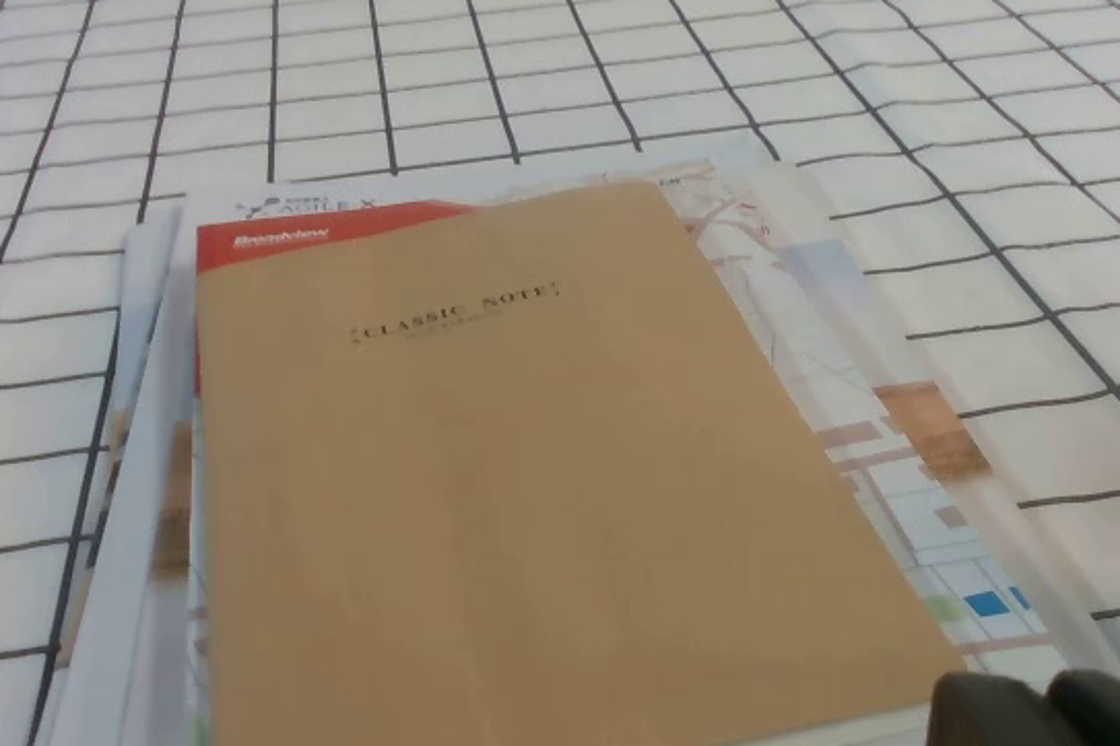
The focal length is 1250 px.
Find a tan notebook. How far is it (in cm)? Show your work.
Position in the image: (516, 528)
Opposite edges: (209, 547), (858, 509)
Apparent size = √((858 - 209)² + (547 - 509)²) = 650 px
Actual size ≈ 14.3 cm
Distance = focal length × actual size / apparent size = 1250 × 14.3 / 650 = 27.5 cm
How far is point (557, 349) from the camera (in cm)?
32.1
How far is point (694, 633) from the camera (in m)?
0.246
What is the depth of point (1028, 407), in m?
0.348
